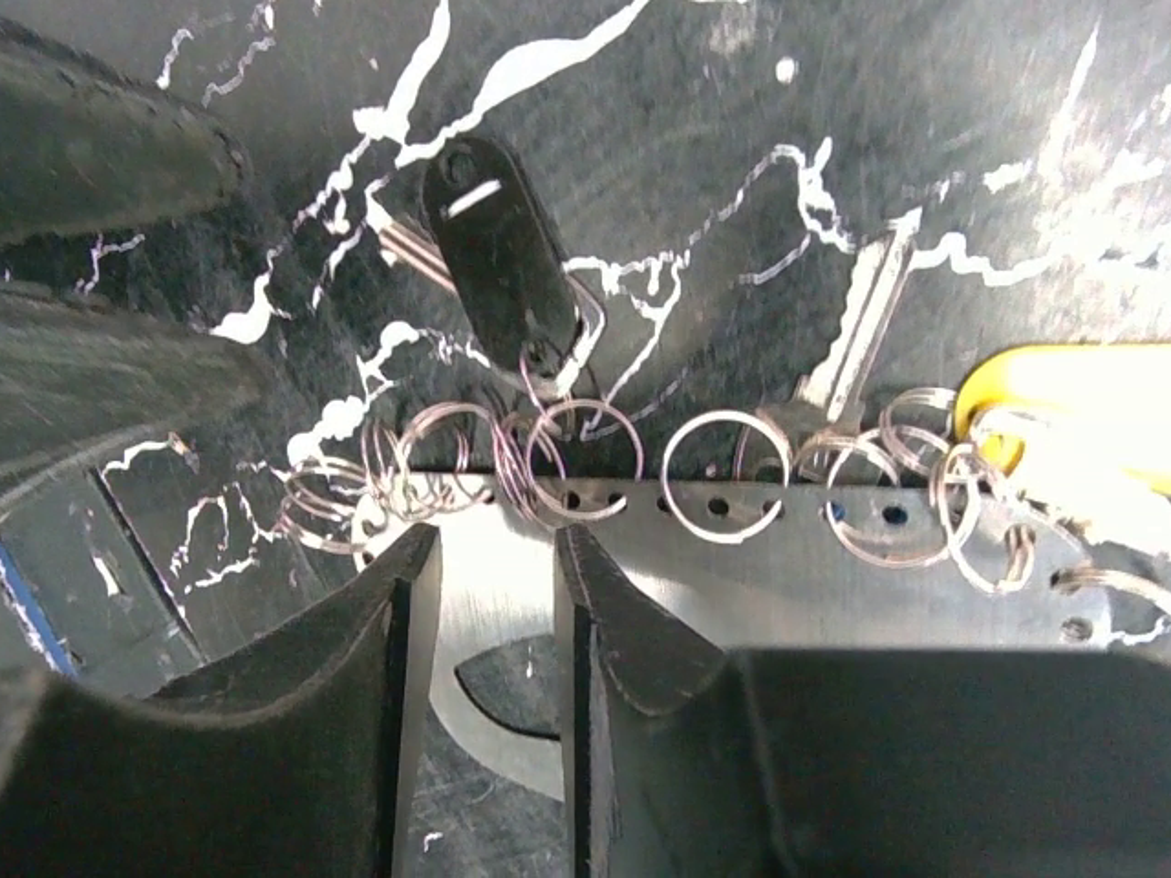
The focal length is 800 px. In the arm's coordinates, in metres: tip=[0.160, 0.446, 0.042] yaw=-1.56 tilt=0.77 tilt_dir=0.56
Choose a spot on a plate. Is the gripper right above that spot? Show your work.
Plate: at (782, 551)
Going straight down, the gripper lands at: (540, 508)
Gap right in the image: about 0.050 m
Gap up in the image: about -0.001 m
Image right, in the arm's axes = (cos(yaw), sin(yaw)) = (cos(-1.56), sin(-1.56)) = (0.011, -1.000)
Image up, in the arm's axes = (-sin(yaw), cos(yaw)) = (1.000, 0.011)
Move = gap right * image right + gap up * image up = 0.050 * (0.011, -1.000) + (-0.001) * (1.000, 0.011) = (0.000, -0.050) m
New position = tip + move = (0.160, 0.446) + (0.000, -0.050) = (0.160, 0.396) m
Distance to move = sqrt(0.000^2 + (-0.050)^2) = 0.050 m
Lined up (within 0.02 m)? 0.050 >= 0.02, so no
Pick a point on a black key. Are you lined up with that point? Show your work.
Black key: at (498, 255)
Going straight down, the gripper lands at: (540, 508)
Gap right in the image: about -0.007 m
Gap up in the image: about 0.052 m
Image right, in the arm's axes = (cos(yaw), sin(yaw)) = (cos(-1.56), sin(-1.56)) = (0.011, -1.000)
Image up, in the arm's axes = (-sin(yaw), cos(yaw)) = (1.000, 0.011)
Move = gap right * image right + gap up * image up = -0.007 * (0.011, -1.000) + 0.052 * (1.000, 0.011) = (0.052, 0.008) m
New position = tip + move = (0.160, 0.446) + (0.052, 0.008) = (0.212, 0.454) m
Distance to move = sqrt(0.052^2 + 0.008^2) = 0.053 m
Lined up (within 0.02 m)? 0.053 >= 0.02, so no
